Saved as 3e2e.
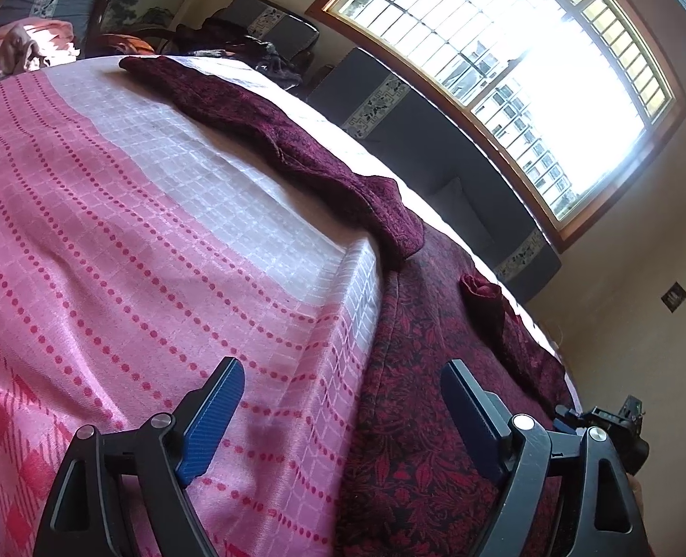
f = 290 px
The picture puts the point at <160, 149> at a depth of 17.0 cm.
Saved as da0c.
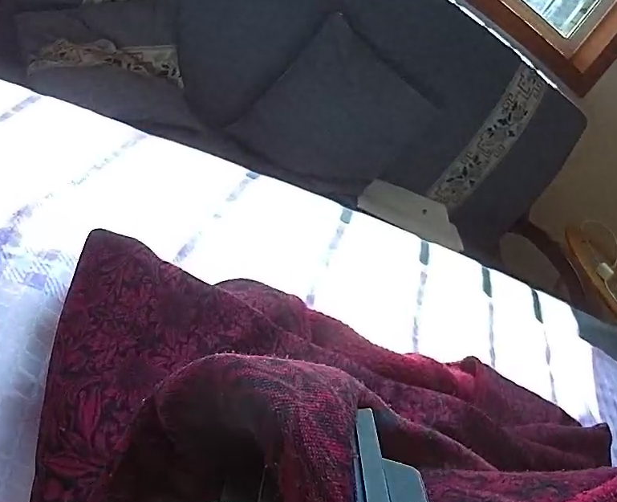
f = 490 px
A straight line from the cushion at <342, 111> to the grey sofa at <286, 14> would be 26.0 cm long.
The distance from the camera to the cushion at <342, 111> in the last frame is 108.5 cm.
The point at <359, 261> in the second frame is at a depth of 43.4 cm.
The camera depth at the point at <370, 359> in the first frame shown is 17.9 cm.
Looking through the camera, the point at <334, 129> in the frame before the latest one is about 48.9 cm away.
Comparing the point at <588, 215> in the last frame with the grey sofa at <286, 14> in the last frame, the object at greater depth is the point at <588, 215> in the last frame.
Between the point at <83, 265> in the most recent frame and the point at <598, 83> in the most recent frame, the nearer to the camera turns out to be the point at <83, 265> in the most recent frame.
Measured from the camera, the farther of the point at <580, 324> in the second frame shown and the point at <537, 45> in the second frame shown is the point at <537, 45> in the second frame shown.
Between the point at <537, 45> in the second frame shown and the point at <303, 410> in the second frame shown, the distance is 153.9 cm.
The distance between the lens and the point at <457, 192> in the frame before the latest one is 120.3 cm.
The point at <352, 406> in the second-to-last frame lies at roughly 14.6 cm from the camera.
